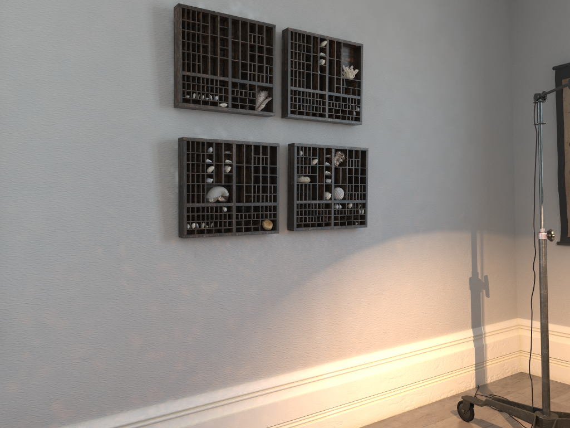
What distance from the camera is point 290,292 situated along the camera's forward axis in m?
2.38

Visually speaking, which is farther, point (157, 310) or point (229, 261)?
point (229, 261)

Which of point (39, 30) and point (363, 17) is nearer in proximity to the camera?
point (39, 30)

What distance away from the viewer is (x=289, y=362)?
2371 mm

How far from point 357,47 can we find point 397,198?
0.85 metres

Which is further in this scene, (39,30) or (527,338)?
(527,338)

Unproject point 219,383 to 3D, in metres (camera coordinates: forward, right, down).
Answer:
(2.17, -0.29, 0.76)

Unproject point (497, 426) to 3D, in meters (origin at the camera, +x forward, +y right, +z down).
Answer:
(2.53, 1.09, 1.11)

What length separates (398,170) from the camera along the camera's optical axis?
280 cm

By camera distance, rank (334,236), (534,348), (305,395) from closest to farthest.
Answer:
1. (305,395)
2. (334,236)
3. (534,348)

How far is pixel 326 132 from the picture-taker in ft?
8.25

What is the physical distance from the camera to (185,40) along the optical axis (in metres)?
2.02

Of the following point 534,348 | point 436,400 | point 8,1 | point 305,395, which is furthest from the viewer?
point 534,348

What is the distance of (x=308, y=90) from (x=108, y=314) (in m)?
1.34

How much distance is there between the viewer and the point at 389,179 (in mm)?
2756

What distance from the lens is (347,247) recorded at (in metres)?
2.58

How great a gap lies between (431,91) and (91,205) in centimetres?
207

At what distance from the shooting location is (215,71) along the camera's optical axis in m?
2.13

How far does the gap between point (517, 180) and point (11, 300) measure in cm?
311

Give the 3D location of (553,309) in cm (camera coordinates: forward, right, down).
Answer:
(321, 175, 64)

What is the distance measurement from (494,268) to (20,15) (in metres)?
2.99

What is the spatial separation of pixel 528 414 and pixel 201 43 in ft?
7.12

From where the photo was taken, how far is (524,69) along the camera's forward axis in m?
3.35
